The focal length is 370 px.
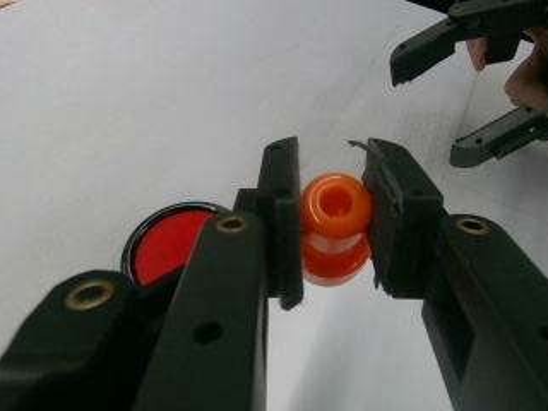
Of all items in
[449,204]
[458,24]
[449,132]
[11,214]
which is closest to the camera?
[458,24]

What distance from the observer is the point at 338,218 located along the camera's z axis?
0.101 meters

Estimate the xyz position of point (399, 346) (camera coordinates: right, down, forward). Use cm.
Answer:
(6.6, 7.4, 18.9)

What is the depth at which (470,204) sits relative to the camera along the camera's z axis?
0.247 meters

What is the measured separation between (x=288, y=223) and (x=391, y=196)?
0.086 feet

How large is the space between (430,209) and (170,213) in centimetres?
16.1

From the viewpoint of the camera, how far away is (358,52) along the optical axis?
1.124 ft

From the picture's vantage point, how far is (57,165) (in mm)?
242

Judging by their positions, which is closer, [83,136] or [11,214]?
[11,214]

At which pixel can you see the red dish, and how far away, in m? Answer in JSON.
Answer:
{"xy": [168, 240], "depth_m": 0.203}

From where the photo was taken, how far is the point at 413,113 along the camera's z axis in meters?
0.298

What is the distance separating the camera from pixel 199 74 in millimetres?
304

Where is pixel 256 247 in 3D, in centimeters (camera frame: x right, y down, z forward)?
(-0.3, 0.8, 7.1)

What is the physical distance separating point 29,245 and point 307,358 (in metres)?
0.159

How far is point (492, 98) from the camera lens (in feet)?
1.048

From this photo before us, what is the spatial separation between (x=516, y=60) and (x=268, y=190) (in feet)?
1.310

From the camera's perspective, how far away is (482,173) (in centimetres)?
26.5

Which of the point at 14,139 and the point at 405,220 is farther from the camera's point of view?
the point at 14,139
